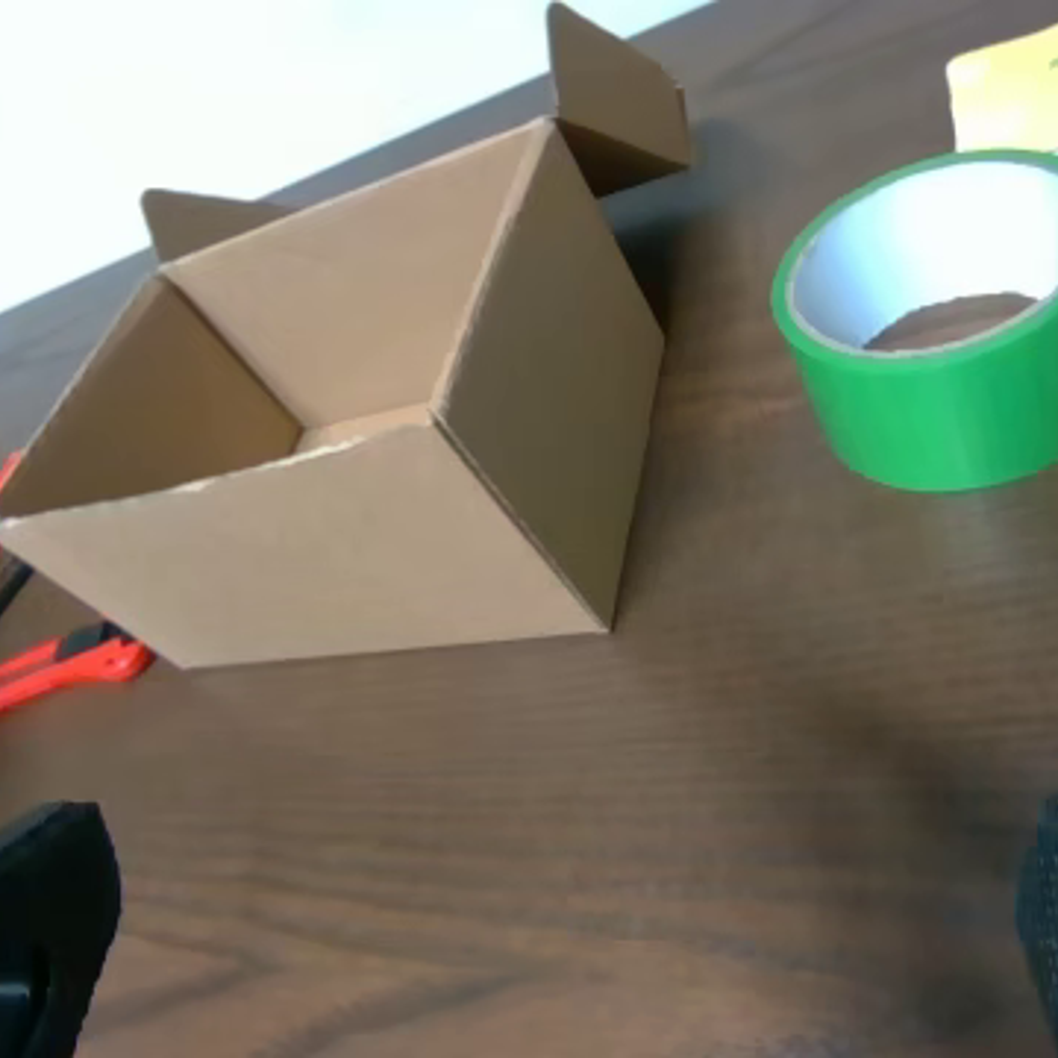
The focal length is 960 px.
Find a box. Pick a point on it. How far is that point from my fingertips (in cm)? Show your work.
Where the fingertips would meet: at (556, 875), depth ≈ 9.5 cm
Box: at (327, 471), depth ≈ 24.7 cm
Ahead = object depth - fingertip depth = 24.7 - 9.5 = 15.2 cm
Right of the fingertips ≈ -5.9 cm
Down from the fingertips ≈ -4.9 cm
Total distance = sqrt(ahead^2 + right^2 + down^2) = sqrt(15.2^2 + (-5.9)^2 + (-4.9)^2) = 17.0 cm
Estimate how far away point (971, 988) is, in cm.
19.1
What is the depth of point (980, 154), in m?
0.272
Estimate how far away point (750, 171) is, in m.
0.416
